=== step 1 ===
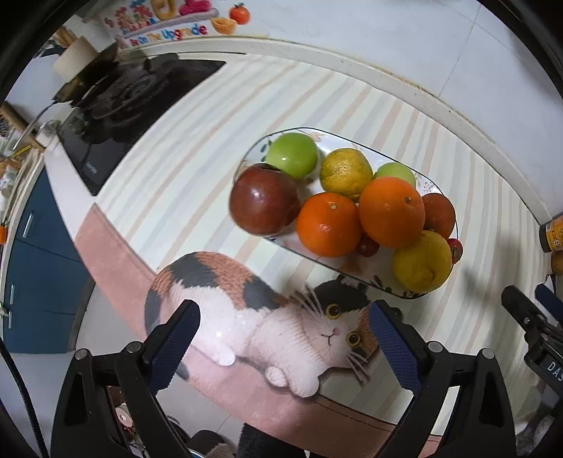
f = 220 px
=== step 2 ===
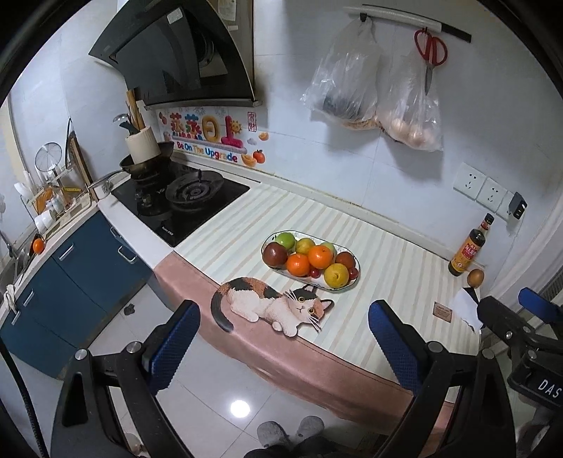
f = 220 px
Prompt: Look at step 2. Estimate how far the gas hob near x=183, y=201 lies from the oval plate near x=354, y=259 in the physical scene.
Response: approximately 0.640 metres

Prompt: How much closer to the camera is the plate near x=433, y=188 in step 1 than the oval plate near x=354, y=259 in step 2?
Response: 0.350 metres

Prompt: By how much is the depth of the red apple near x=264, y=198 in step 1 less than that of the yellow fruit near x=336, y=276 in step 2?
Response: 0.333 metres

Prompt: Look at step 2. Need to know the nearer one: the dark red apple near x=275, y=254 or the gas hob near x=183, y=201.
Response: the dark red apple

